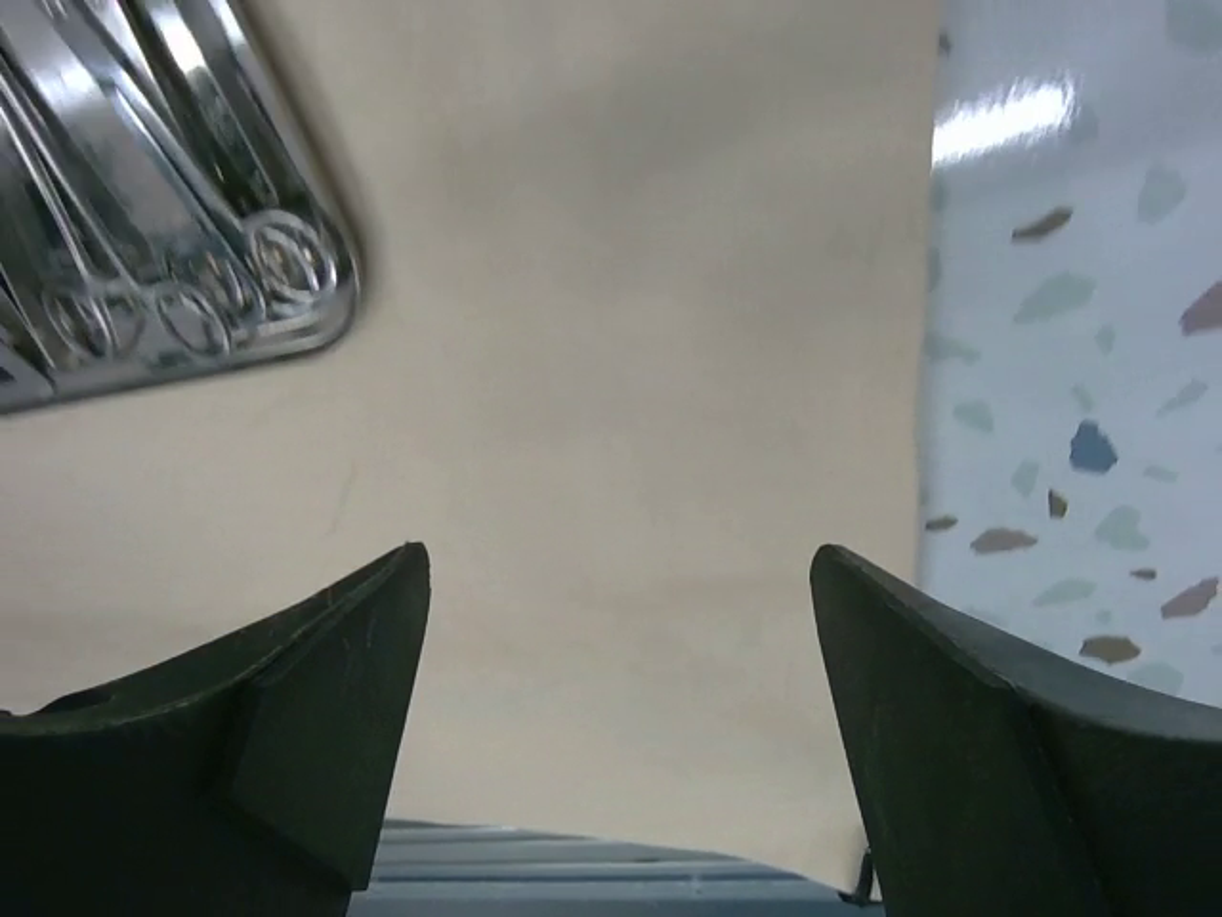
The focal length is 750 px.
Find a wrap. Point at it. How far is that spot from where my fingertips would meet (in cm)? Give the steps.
Where the fingertips would meet: at (619, 561), depth ≈ 14.9 cm
Wrap: at (631, 383), depth ≈ 23.9 cm
Ahead = object depth - fingertip depth = 23.9 - 14.9 = 9.0 cm
Right of the fingertips ≈ 0.3 cm
Down from the fingertips ≈ -4.6 cm
Straight-line distance = √(ahead² + right² + down²) = √(9.0² + 0.3² + (-4.6)²) = 10.1 cm
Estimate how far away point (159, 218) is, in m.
0.22
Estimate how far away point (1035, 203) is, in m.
0.19
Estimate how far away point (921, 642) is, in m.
0.09
